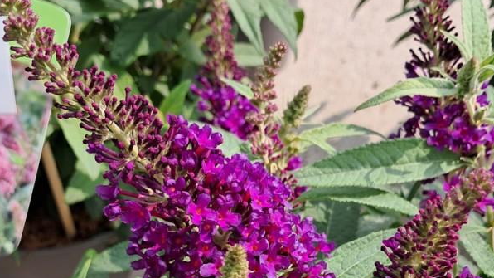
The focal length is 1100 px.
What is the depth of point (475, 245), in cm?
69.8
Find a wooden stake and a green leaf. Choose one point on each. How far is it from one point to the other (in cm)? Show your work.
Wooden stake: pixel (58, 192), depth ≈ 98.0 cm
Green leaf: pixel (380, 164), depth ≈ 67.5 cm
Gap across the image ≈ 25.5 cm
Depth gap = 98.0 - 67.5 = 30.5 cm
Total distance = √(gap across the image² + depth gap²) = √(25.5² + 30.5²) = 39.8 cm
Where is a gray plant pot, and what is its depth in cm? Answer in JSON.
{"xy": [45, 277], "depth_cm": 103.3}
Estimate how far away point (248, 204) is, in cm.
57.9
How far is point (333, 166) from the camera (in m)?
0.675
